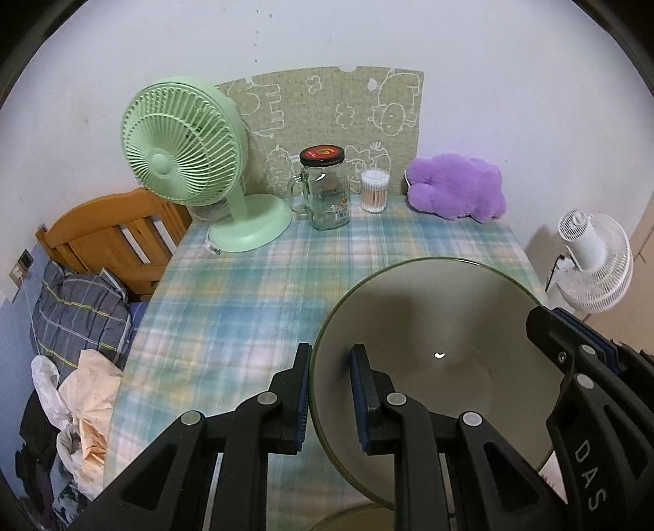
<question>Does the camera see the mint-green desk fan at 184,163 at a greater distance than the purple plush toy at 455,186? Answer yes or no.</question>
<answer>No</answer>
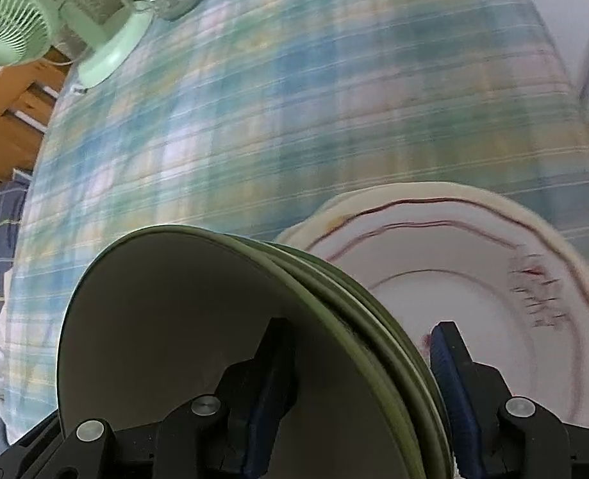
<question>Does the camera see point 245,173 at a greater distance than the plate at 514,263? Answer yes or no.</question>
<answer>Yes</answer>
